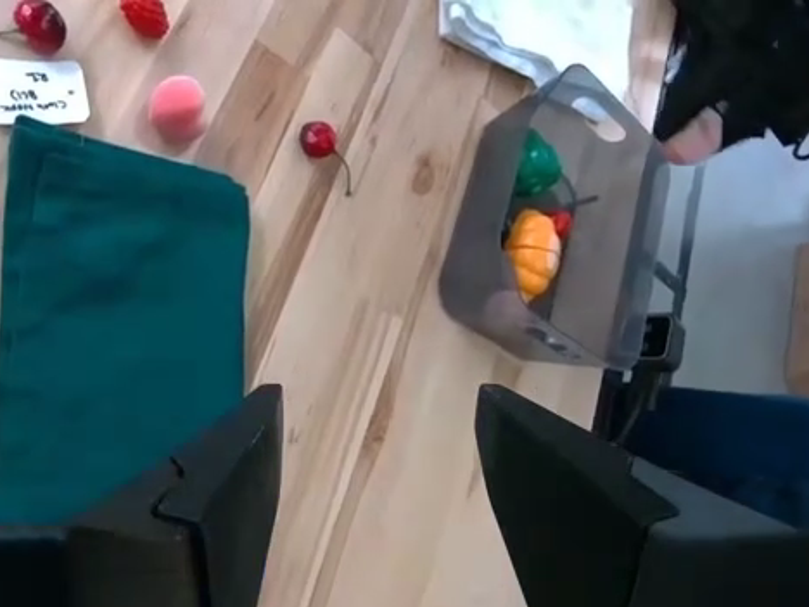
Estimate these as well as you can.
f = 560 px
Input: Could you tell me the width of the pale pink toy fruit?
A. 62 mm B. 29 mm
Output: B
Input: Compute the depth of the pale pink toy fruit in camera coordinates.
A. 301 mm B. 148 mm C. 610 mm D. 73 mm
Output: A
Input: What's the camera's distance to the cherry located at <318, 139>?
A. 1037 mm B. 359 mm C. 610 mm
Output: B
